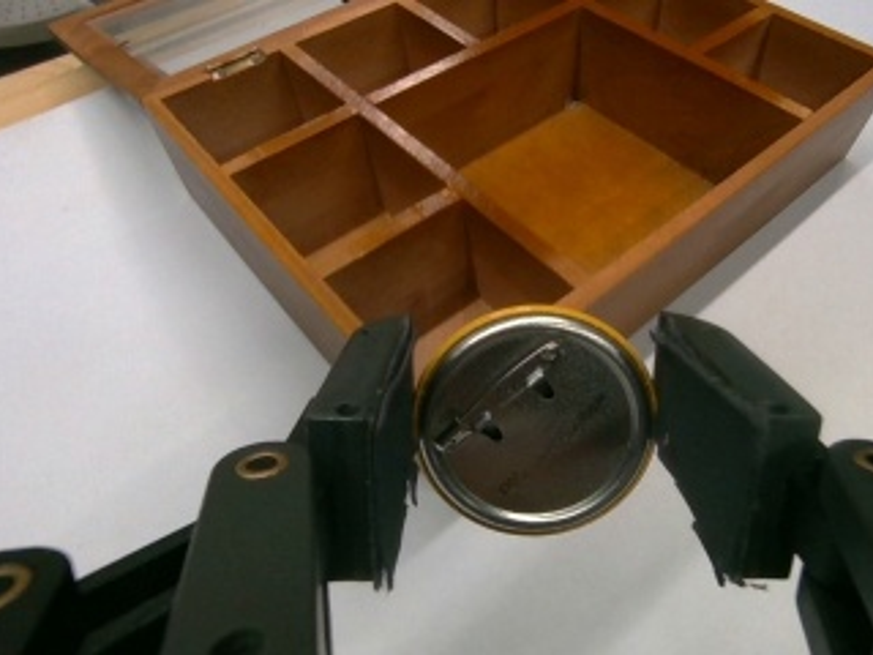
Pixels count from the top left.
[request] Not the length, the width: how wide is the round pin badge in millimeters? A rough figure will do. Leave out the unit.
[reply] 37
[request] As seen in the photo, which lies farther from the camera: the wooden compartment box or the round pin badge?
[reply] wooden compartment box
